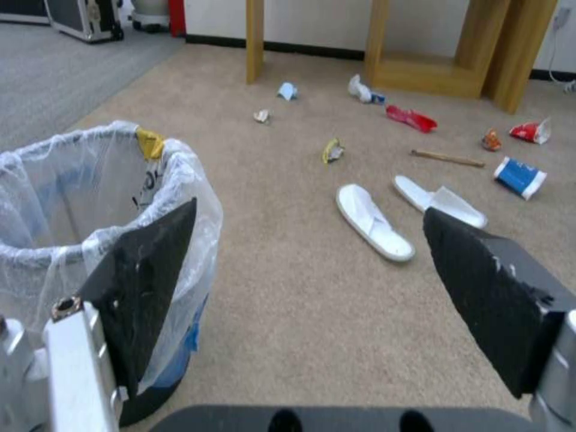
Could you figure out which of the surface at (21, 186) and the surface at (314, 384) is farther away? the surface at (314, 384)
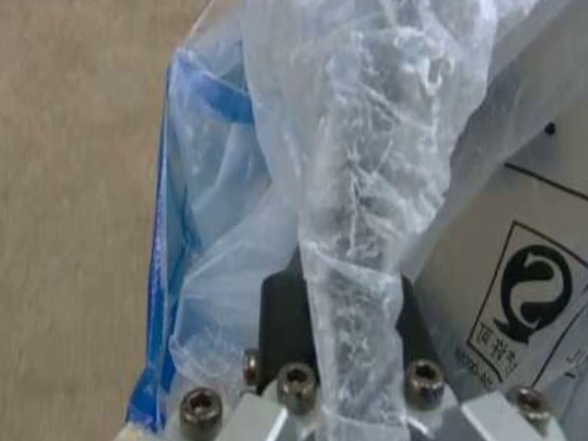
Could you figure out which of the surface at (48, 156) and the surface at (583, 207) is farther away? the surface at (48, 156)
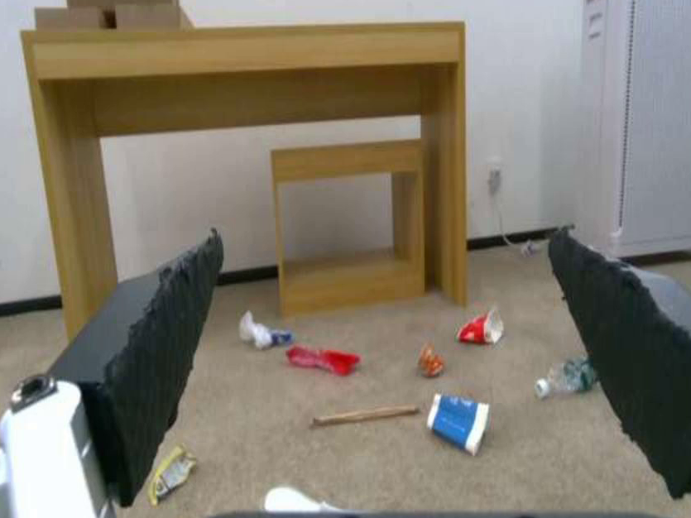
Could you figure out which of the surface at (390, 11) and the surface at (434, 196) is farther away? the surface at (390, 11)
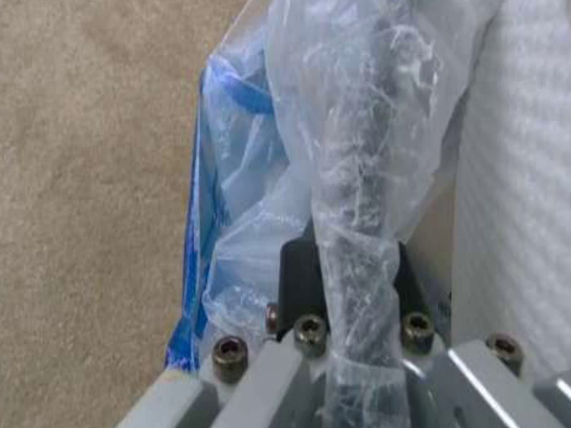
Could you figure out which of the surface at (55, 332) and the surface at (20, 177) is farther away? the surface at (20, 177)
